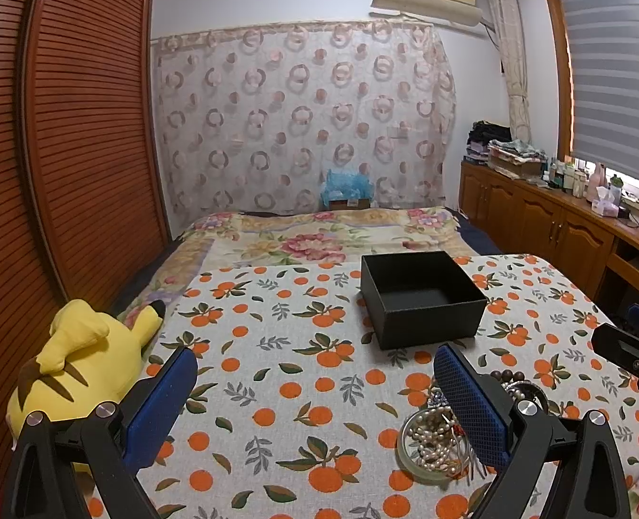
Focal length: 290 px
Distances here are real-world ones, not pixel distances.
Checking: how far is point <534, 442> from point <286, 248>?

Taking depth into account, point <534, 442> and point <286, 248> are 120 centimetres apart.

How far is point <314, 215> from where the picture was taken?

The distance between the camera and point <314, 215> comes out to 153 centimetres.

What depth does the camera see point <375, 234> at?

The depth of point <375, 234> is 136 centimetres.

